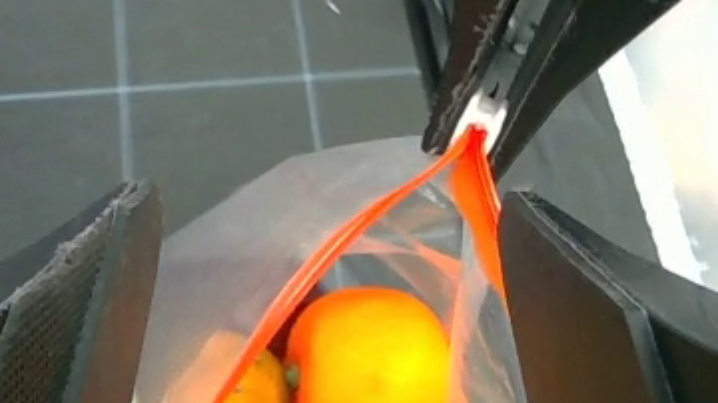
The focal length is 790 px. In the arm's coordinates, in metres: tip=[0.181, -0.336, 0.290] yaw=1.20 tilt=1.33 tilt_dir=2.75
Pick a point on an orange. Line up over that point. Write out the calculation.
Orange: pixel (367, 356)
Where the gripper would land: (280, 352)
Gap right in the picture ~ 0.030 m
Gap up in the picture ~ -0.005 m
Picture right, in the arm's axes = (cos(yaw), sin(yaw)) = (cos(1.20), sin(1.20)) = (0.362, 0.932)
Picture up, in the arm's axes = (-sin(yaw), cos(yaw)) = (-0.932, 0.362)
Move = gap right * picture right + gap up * picture up = 0.030 * (0.362, 0.932) + (-0.005) * (-0.932, 0.362) = (0.016, 0.026) m
Target = tip + move = (0.181, -0.336) + (0.016, 0.026) = (0.197, -0.310) m
Distance to move = sqrt(0.016**2 + 0.026**2) = 0.031 m
Lined up already (within 0.02 m)? 0.031 >= 0.02, so no
